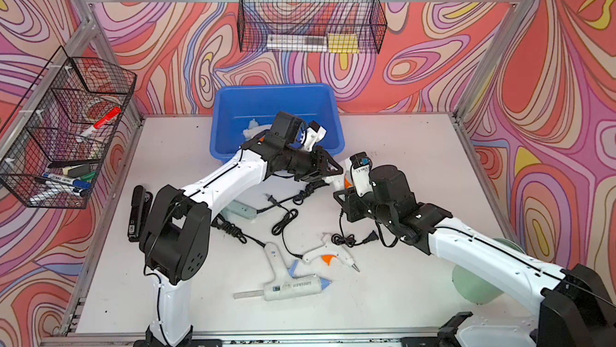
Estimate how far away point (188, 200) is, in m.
0.523
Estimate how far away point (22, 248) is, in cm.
72.8
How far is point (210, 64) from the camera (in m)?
1.114
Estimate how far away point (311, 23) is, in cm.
100.5
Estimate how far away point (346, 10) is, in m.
0.979
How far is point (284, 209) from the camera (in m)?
0.987
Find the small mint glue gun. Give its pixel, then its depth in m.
(253, 125), 1.163 m
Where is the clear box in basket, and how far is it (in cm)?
(275, 42), 83.8 cm
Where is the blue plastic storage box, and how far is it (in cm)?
(239, 105), 116.5 cm
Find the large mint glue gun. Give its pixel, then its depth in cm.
(242, 209), 96.0 cm
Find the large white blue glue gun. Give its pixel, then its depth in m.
(286, 285), 0.810 m
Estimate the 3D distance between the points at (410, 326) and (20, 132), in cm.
94.5
